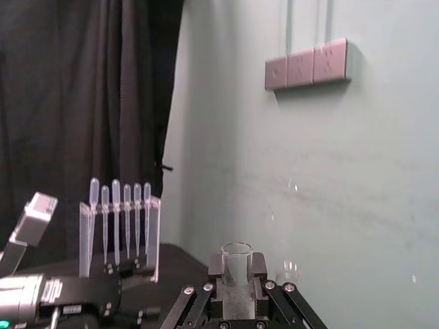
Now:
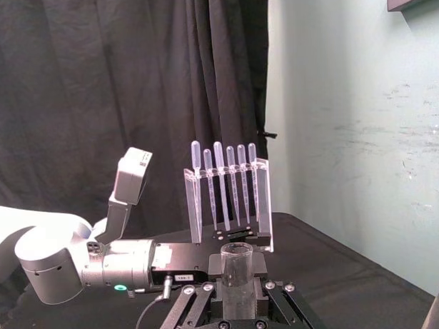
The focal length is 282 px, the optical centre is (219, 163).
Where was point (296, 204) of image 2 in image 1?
[185, 234]
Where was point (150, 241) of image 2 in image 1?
[41, 276]
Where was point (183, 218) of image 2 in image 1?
[67, 245]
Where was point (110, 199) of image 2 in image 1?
[11, 240]
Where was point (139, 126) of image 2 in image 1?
[28, 144]
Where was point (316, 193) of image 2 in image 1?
[203, 224]
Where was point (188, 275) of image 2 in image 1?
[76, 308]
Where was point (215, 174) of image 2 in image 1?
[111, 210]
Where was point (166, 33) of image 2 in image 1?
[74, 56]
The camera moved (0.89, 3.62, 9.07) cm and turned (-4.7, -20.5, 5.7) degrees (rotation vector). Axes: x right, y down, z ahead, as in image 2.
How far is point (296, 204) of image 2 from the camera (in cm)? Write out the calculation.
Same point in image 1: (185, 234)
Lens distortion: small
Corrected for the turn = (185, 234) rotated by (4.7, 20.5, -5.7) degrees = (293, 209)
Parallax in y = 209 − 204 = 5 px, too small to triangulate
Depth by eye ≈ 126.0 cm
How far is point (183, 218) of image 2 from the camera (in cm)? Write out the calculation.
Same point in image 1: (67, 245)
Lens distortion: small
Corrected for the turn = (67, 245) rotated by (4.7, 20.5, -5.7) degrees = (188, 221)
Parallax in x = 188 − 183 = 5 px, too small to triangulate
Depth by eye ≈ 121.9 cm
